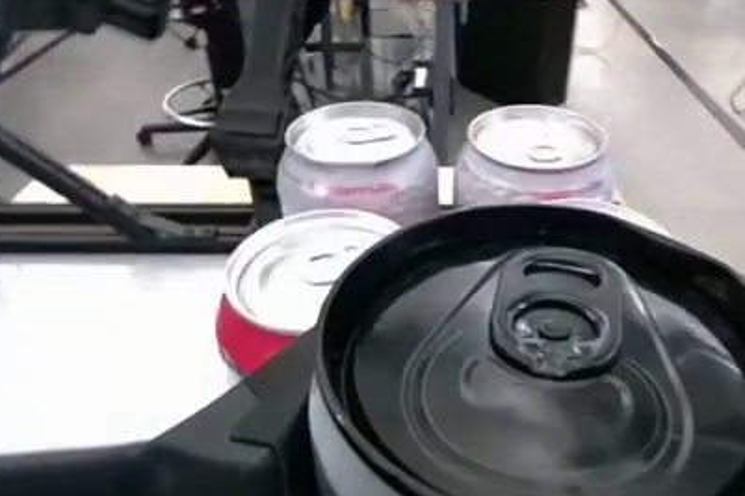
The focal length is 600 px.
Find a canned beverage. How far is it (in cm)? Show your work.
Position in the image: (534, 151)
Edge pixels: (459, 157), (604, 151)
Apparent span = sqrt((604 - 459)**2 + (157 - 151)**2) = 145 px
Physical span ~ 5.6 cm
Depth = focal length * physical span / apparent span = 600 * 5.6 / 145 = 23.2 cm
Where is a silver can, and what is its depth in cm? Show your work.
Position in the image: (357, 160)
Edge pixels: (285, 154), (435, 167)
Apparent span = sqrt((435 - 285)**2 + (167 - 154)**2) = 151 px
Physical span ~ 6.1 cm
Depth = focal length * physical span / apparent span = 600 * 6.1 / 151 = 24.2 cm
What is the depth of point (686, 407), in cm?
7.1
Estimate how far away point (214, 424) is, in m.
0.07
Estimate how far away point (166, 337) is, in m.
0.56
